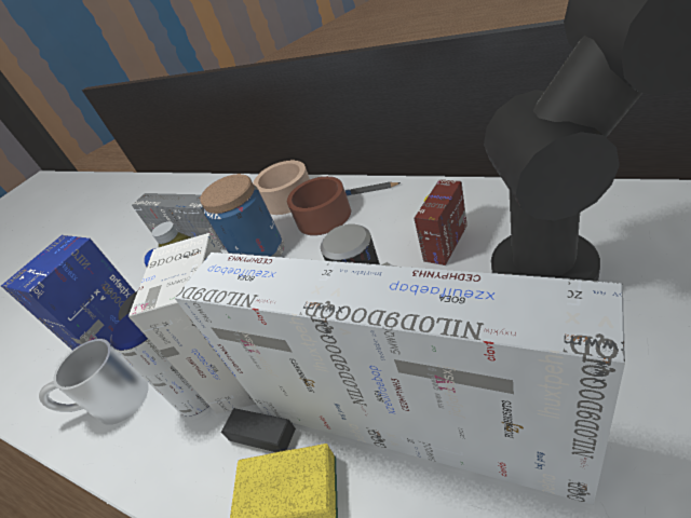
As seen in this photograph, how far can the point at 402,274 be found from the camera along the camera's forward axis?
307 mm

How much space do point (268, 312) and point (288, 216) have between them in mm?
454

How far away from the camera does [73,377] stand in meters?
0.527

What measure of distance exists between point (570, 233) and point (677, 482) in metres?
0.219

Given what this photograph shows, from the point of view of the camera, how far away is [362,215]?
2.299 feet

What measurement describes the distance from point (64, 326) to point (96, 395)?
9.9cm

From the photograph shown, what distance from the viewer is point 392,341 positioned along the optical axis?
0.285 metres

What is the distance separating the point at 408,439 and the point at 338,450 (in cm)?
8.1

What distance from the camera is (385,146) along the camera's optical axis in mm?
1053

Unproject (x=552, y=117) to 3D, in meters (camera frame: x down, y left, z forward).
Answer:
(-0.117, -0.170, 0.368)

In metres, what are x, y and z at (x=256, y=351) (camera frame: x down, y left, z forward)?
(0.077, 0.074, 0.372)

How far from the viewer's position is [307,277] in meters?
0.332

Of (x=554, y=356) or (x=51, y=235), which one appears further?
(x=51, y=235)

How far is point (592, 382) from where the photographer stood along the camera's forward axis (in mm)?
240

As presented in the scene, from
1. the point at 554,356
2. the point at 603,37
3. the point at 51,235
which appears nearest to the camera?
the point at 554,356

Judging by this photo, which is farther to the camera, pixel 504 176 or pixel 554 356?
pixel 504 176

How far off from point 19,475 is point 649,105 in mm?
1884

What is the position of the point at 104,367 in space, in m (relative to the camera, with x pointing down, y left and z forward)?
(0.120, 0.266, 0.493)

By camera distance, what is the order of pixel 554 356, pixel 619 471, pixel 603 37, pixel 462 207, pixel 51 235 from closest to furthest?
pixel 554 356
pixel 603 37
pixel 619 471
pixel 462 207
pixel 51 235

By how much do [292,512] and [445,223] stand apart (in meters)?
0.349

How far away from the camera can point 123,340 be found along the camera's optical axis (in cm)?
42.6

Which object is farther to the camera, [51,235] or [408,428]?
[51,235]

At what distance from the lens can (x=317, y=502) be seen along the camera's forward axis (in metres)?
0.371
